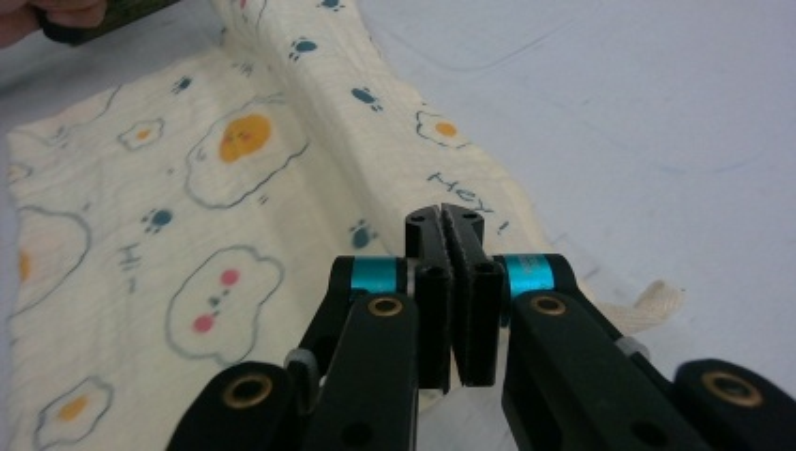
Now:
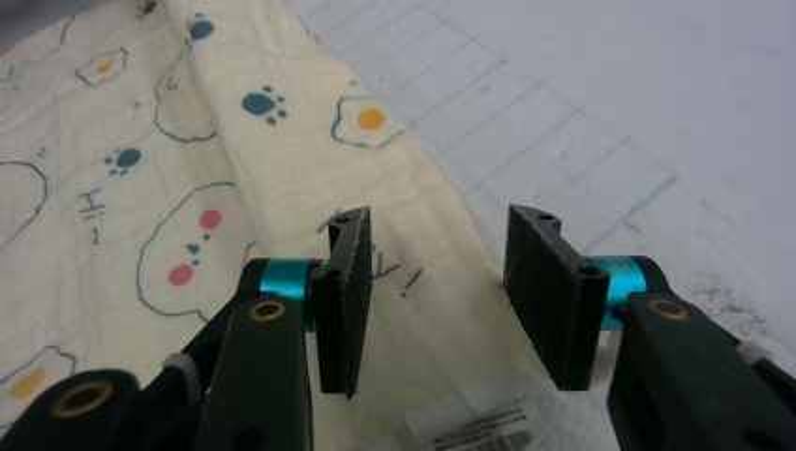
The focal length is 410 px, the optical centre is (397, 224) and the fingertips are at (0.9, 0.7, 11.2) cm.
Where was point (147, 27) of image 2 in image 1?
[181, 102]
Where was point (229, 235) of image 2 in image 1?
[245, 292]
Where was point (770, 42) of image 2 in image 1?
[676, 164]
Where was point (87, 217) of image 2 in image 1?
[125, 267]
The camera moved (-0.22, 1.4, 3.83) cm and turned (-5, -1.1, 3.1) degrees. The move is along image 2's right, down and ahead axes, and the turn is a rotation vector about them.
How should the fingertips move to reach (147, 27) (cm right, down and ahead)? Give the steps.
Same point in image 1: (181, 102)
Lens distortion: small
With the camera's turn undone = (181, 102) rotated by (5, 1.1, -3.1) degrees = (178, 75)
Disparity in y = 75 − 27 = 48 px
Pixels from centre = 75 − 224 = -149 px
Depth = (focal length × move down − pixels from centre × move ahead) / disparity = (410 × 1.4 − (-149) × 3.83) / 48 = (574 − (-570.67)) / 48 = 1144.67 / 48 = 23.8 cm
Right of the camera ≈ -14.7 cm
Down from the camera ≈ -11.6 cm
From the fingertips = (right, down, depth) − fingertips = (-14.7, -11.6, 23.8) − (0.9, 0.7, 11.2) = (-15.6, -12.3, 12.6) cm
Between the fingers? no
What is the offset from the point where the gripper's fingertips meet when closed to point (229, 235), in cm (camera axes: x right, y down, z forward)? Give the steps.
Same point in image 1: (245, 292)
Lens distortion: small
With the camera's turn undone = (245, 292) rotated by (5, 1.1, -3.1) degrees = (258, 263)
Disparity in x = 258 − 229 = 29 px
Pixels from centre = 258 − 397 = -139 px
Depth = (focal length × move right − pixels from centre × move ahead) / disparity = (410 × (-0.22) − (-139) × 3.83) / 29 = (-90.2 − (-532.37)) / 29 = 442.17 / 29 = 15.2 cm
Right of the camera = (x − centre x) × depth / focal length = (229 − 397) × 15.2 / 410 = -6.2 cm
Down from the camera = (y − centre y) × depth / focal length = (235 − 224) × 15.2 / 410 = 0.4 cm
From the fingertips = (right, down, depth) − fingertips = (-6.2, 0.4, 15.2) − (0.9, 0.7, 11.2) = (-7.1, -0.3, 4.0) cm
Between the fingers? no
